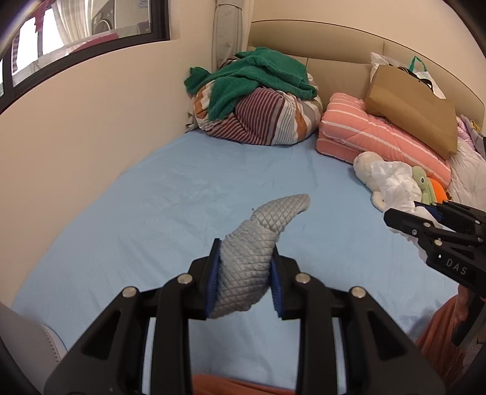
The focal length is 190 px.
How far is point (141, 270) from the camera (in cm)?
34.1
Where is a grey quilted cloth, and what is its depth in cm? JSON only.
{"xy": [245, 251], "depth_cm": 9.9}
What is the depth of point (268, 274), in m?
0.098
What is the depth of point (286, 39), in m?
0.786
